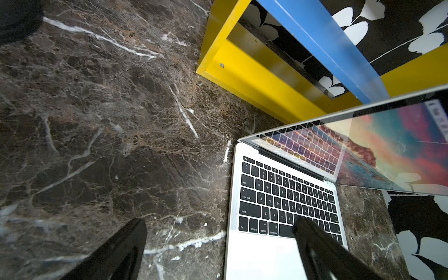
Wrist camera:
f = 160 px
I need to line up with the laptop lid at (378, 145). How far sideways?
right: 0.185m
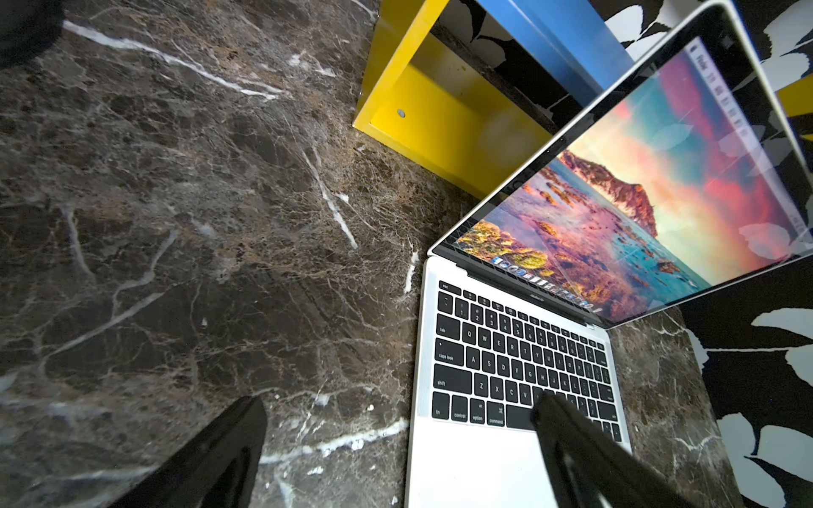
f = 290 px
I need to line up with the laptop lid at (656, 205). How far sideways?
right: 0.191m
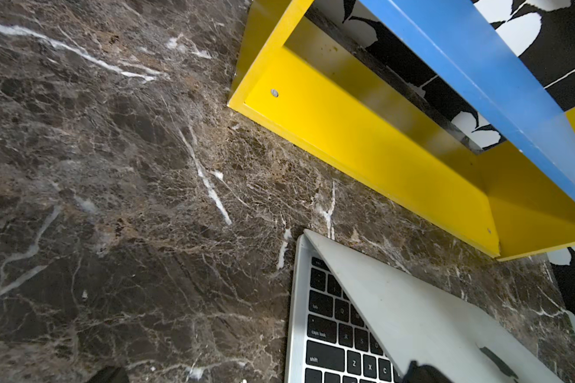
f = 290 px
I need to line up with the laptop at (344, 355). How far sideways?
right: 0.065m
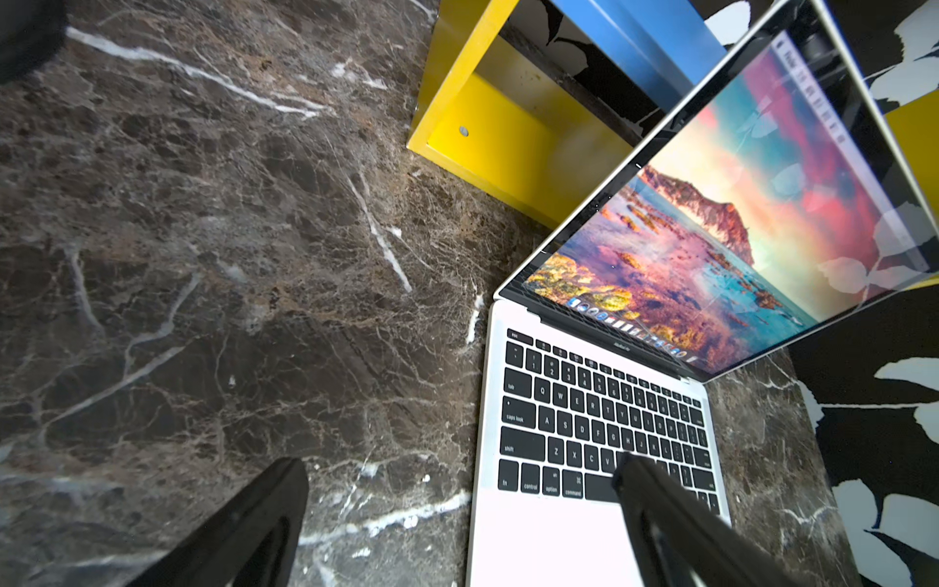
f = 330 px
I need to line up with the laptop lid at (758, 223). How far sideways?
right: 0.198m
